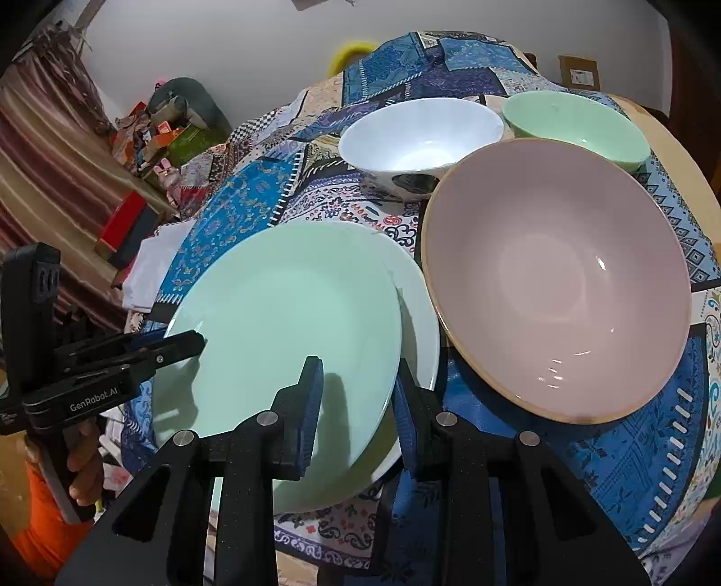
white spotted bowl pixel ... 418,139
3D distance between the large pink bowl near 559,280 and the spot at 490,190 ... 7cm
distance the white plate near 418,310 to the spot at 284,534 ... 15cm
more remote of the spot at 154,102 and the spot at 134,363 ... the spot at 154,102
